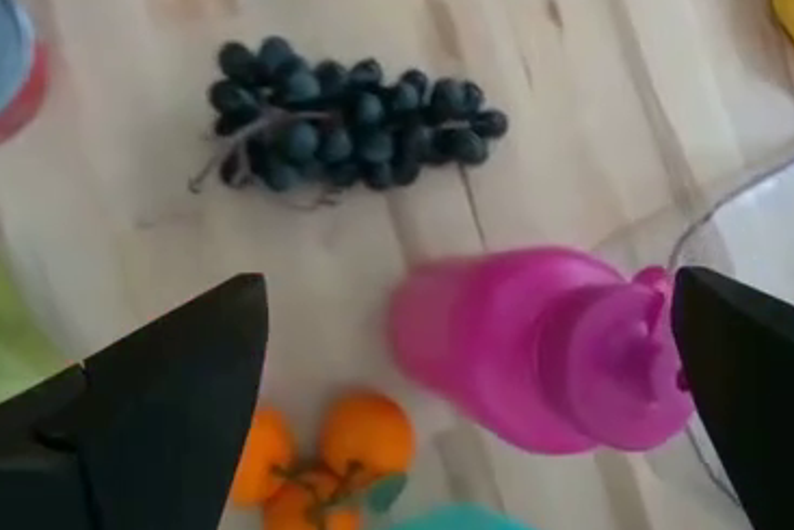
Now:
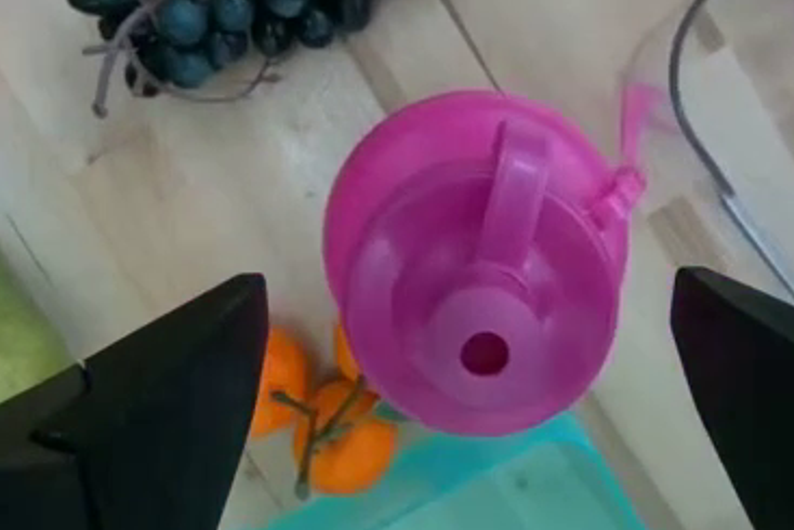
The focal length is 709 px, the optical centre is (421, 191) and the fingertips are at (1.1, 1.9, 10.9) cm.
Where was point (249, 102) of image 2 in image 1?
[303, 215]
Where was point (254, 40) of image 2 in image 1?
[328, 170]
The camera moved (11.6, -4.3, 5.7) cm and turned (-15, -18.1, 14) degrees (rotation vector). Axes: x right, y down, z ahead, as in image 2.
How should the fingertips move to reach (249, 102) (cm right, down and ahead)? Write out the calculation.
Same point in image 1: (303, 215)
Lens distortion: small
Without the rotation = (303, 215) rotated by (15, 18.1, -14) degrees = (514, 28)
Parallax in x = 514 − 249 = 265 px
Pixels from centre = 514 − 421 = 93 px
Depth = (focal length × move right − pixels from centre × move ahead) ÷ parallax = (709 × 11.6 − 93 × 5.7) ÷ 265 = (8224.4 − 530.1) ÷ 265 = 7694.3 ÷ 265 = 29.0 cm
Right of the camera = (x − centre x) × depth ÷ focal length = (249 − 421) × 29.0 ÷ 709 = -7.0 cm
Down from the camera = (y − centre y) × depth ÷ focal length = (102 − 191) × 29.0 ÷ 709 = -3.6 cm
From the fingertips = (right, down, depth) − fingertips = (-7.0, -3.6, 29.0) − (1.1, 1.9, 10.9) = (-8.1, -5.5, 18.1) cm
Between the fingers? no
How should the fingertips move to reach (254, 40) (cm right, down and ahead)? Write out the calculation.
Same point in image 1: (328, 170)
Lens distortion: small
Without the rotation = (328, 170) rotated by (15, 18.1, -14) degrees = (528, -26)
Parallax in x = 528 − 254 = 274 px
Pixels from centre = 528 − 421 = 107 px
Depth = (focal length × move right − pixels from centre × move ahead) ÷ parallax = (709 × 11.6 − 107 × 5.7) ÷ 274 = (8224.4 − 609.9) ÷ 274 = 7614.5 ÷ 274 = 27.8 cm
Right of the camera = (x − centre x) × depth ÷ focal length = (254 − 421) × 27.8 ÷ 709 = -6.5 cm
Down from the camera = (y − centre y) × depth ÷ focal length = (40 − 191) × 27.8 ÷ 709 = -5.9 cm
From the fingertips = (right, down, depth) − fingertips = (-6.5, -5.9, 27.8) − (1.1, 1.9, 10.9) = (-7.6, -7.8, 16.9) cm
Between the fingers? no
